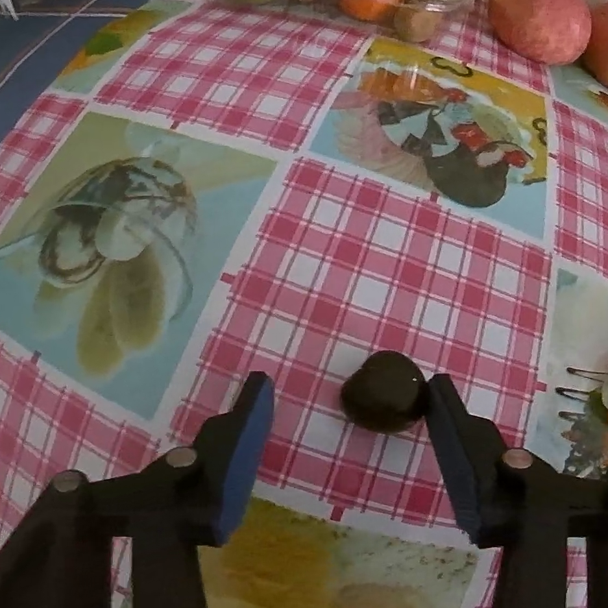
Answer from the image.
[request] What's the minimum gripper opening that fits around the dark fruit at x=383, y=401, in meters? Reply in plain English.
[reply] Width-wise, the dark fruit at x=383, y=401 comes in at 0.026 m.
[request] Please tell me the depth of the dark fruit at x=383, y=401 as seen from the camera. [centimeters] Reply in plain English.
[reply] Looking through the camera, the dark fruit at x=383, y=401 is about 11.6 cm away.
